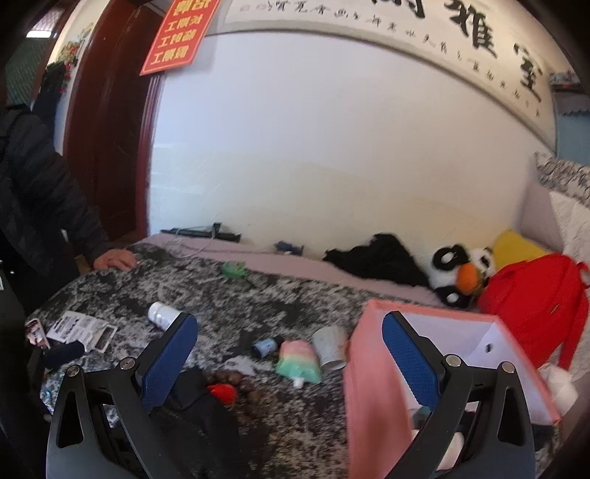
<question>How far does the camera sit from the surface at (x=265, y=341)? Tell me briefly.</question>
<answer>The surface at (x=265, y=341) is at a depth of 35.7 centimetres.</answer>
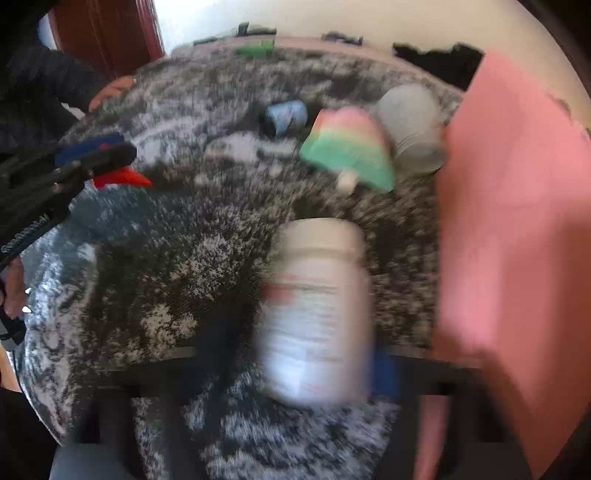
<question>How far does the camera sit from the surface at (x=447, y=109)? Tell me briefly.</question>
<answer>The surface at (x=447, y=109) is at a depth of 20.7 centimetres.</answer>
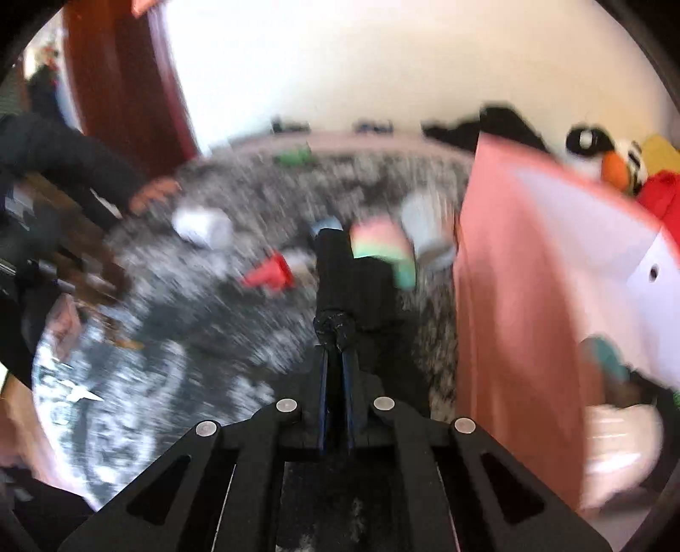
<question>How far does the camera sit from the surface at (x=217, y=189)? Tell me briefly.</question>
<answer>The surface at (x=217, y=189) is at a depth of 40.9 centimetres.</answer>
